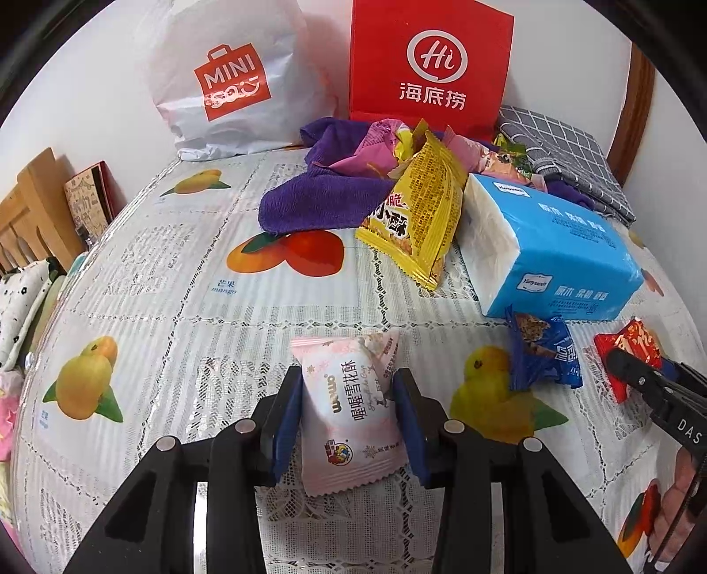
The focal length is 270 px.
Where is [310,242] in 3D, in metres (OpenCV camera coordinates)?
(-0.027, -0.046, 0.188)

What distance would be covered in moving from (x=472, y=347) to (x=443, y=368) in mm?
24

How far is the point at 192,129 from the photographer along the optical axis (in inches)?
10.51

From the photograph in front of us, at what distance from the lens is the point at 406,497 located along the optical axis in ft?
0.294

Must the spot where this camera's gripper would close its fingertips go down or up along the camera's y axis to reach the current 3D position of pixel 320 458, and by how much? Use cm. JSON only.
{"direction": "down", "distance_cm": 2.2}

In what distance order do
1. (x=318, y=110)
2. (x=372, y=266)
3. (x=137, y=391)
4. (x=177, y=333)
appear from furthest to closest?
(x=318, y=110)
(x=372, y=266)
(x=177, y=333)
(x=137, y=391)

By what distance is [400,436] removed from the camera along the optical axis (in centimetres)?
9.6

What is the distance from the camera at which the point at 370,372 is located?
0.103 metres

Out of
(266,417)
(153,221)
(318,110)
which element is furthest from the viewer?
(318,110)

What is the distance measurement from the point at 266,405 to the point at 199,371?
0.060 m

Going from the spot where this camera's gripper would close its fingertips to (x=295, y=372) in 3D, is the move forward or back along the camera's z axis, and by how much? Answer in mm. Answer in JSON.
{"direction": "back", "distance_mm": 23}

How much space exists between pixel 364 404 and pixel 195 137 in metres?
0.395

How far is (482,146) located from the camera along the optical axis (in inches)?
7.22

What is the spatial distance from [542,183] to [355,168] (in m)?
0.209

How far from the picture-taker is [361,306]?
0.155 m

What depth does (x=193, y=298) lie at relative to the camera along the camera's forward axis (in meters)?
0.152

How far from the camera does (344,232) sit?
0.198 meters

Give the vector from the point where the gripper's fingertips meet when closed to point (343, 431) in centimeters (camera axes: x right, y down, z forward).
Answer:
(-0.1, 1.1, -3.8)

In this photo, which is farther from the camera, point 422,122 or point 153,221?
point 153,221

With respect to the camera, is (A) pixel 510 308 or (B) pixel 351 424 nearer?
(B) pixel 351 424

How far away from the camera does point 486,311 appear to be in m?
0.150

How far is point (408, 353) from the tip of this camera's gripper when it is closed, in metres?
0.034

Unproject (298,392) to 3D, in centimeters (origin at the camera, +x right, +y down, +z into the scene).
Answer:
(-1.9, 3.3, 9.9)

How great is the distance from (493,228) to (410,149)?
8.8 centimetres

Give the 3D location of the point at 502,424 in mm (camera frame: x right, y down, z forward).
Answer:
(77, 59, 110)

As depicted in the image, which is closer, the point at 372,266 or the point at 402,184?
the point at 402,184

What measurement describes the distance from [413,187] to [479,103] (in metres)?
0.303
